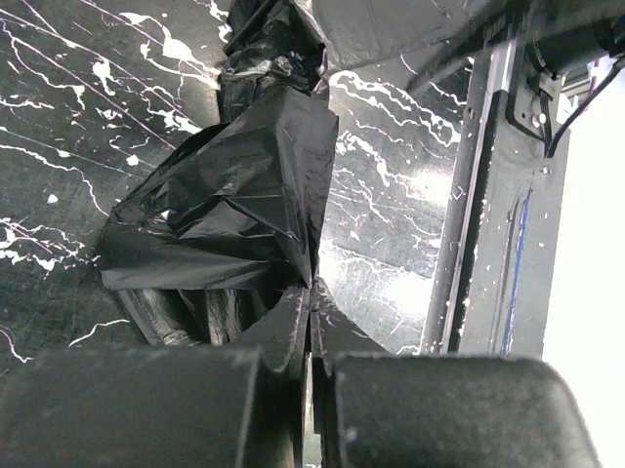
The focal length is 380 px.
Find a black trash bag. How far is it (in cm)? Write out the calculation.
Location: (271, 51)
Endpoints: (226, 60), (324, 60)
Apparent size = 324 - 226 = 98 px
True size ~ 6.8 cm
Depth = focal length * true size / apparent size = 380 * 6.8 / 98 = 26.4 cm
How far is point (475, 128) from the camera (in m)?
0.395
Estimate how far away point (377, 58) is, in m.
0.323
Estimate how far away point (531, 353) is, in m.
0.387
